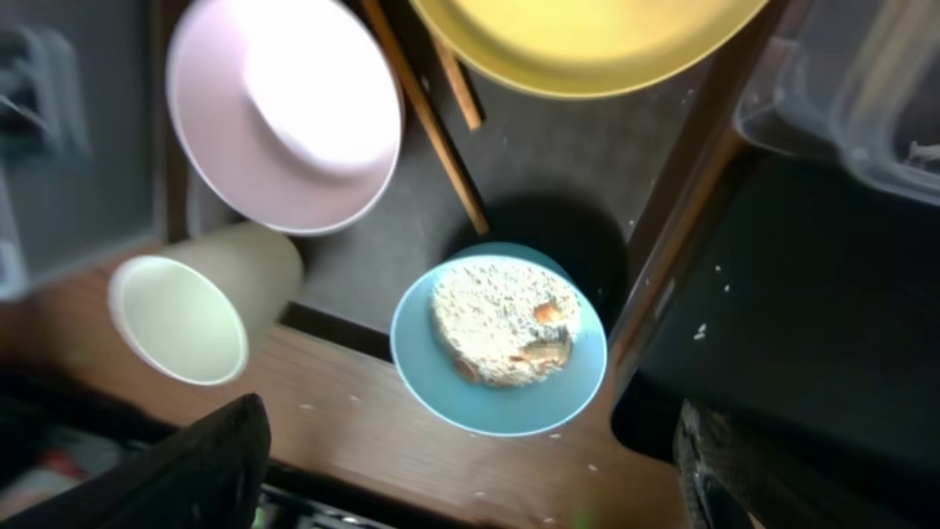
You're looking through the wrist camera. How would you move to aim straight at the chopstick at <416, 94>?
[1] right 0.028 metres, down 0.047 metres
[2] right 0.028 metres, up 0.047 metres
[3] left 0.028 metres, up 0.047 metres
[4] left 0.028 metres, down 0.047 metres

3

Relative to the gripper, is the light blue bowl at <507, 412> on the left?
[1] Yes
[2] No

2

Give me the depth of the chopstick at <416, 94>.
[1] 0.150 metres
[2] 0.431 metres
[3] 0.254 metres
[4] 0.088 metres

3

How far must I push the gripper forward so the fingertips line up with the light blue bowl at <507, 412>?
[1] 0.294 metres
[2] 0.156 metres

2

